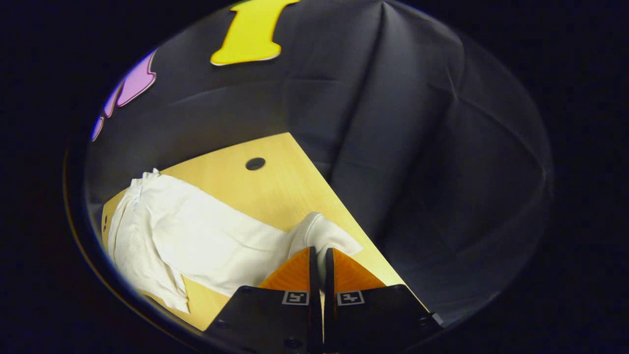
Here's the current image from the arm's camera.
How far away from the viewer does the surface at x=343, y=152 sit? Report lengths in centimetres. Depth: 56.0 cm.
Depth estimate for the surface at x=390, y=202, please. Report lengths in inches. Estimated at 21.7 in.
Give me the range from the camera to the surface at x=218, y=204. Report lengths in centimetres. It's about 28.3 cm away.
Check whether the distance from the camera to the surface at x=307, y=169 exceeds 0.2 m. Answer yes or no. Yes.
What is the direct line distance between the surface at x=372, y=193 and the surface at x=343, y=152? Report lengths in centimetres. About 21.2 cm apart.
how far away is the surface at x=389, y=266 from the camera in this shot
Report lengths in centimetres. That's 20.4 cm.
